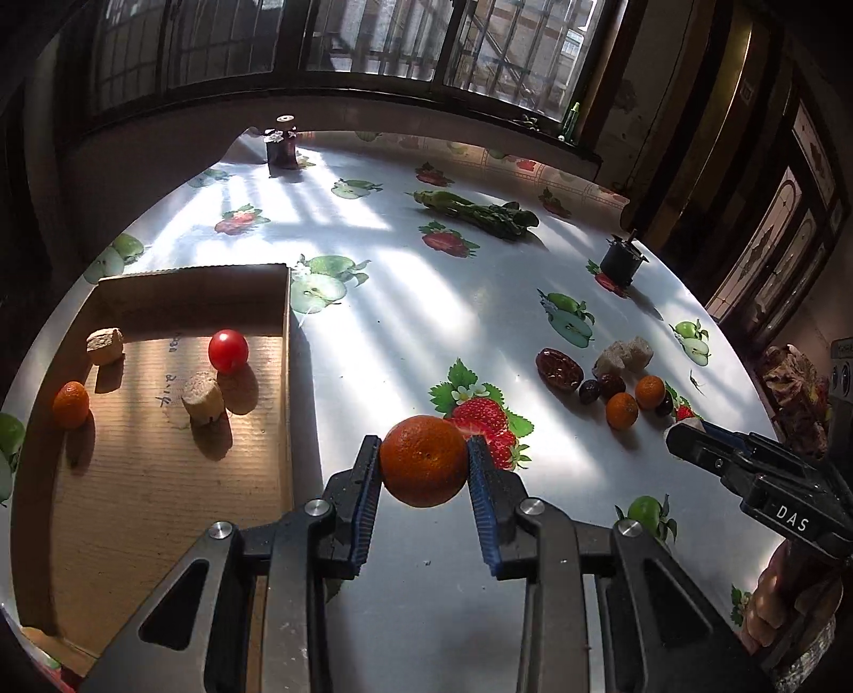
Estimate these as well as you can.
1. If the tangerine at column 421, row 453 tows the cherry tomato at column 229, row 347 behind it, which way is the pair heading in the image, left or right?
Right.
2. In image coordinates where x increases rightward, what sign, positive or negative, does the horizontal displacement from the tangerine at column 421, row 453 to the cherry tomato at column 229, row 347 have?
Negative.
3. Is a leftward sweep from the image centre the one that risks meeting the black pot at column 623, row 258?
No.
